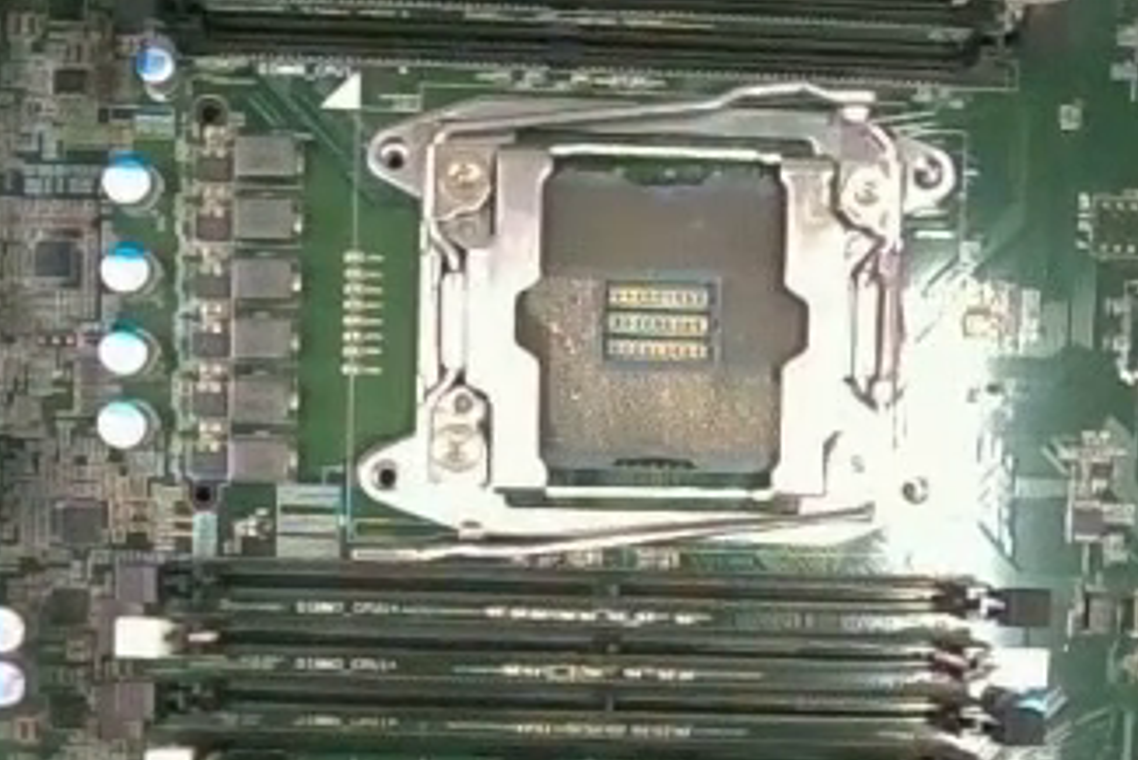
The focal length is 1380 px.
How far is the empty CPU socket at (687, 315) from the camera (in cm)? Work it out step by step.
Real size ≈ 8.3 cm
Opposite edges: (425, 315), (901, 315)
Size in pixels = 901 − 425 = 476 px
Distance from the camera = focal length × real size ÷ size in pixels = 1380 × 8.3 ÷ 476 = 24.1 cm
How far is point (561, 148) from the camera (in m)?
0.237
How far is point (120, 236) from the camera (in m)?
0.240
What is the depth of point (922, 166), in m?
0.243
